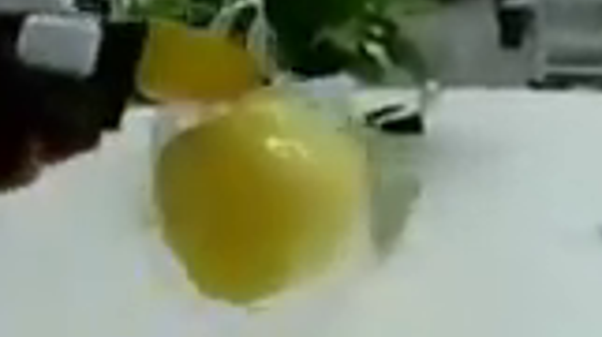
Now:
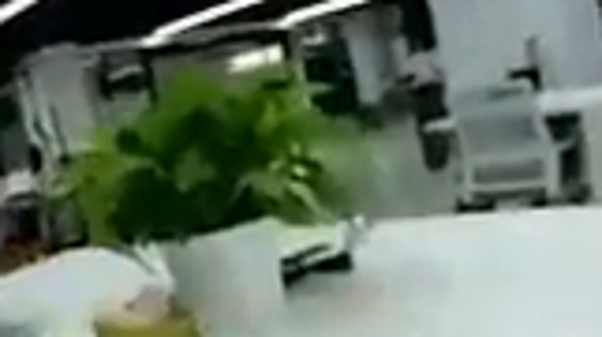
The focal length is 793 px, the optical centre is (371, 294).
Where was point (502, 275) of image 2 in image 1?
[572, 155]
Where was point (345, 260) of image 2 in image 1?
[416, 123]
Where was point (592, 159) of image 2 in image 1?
out of view
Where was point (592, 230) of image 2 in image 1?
out of view
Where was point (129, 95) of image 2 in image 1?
out of view
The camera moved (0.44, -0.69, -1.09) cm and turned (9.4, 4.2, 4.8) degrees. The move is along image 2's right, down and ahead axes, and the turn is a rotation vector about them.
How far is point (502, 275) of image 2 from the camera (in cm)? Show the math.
Match in image 1: (572, 155)
Lens distortion: too large to triangulate
Depth ≈ 96.0 cm
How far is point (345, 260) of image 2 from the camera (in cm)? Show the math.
Match in image 1: (416, 123)
Lens distortion: small
Corrected for the turn = (416, 123) rotated by (-9.4, -4.2, -4.8) degrees = (349, 255)
Shift in y = 255 − 260 = -5 px, too small to triangulate
Depth ≈ 115.6 cm
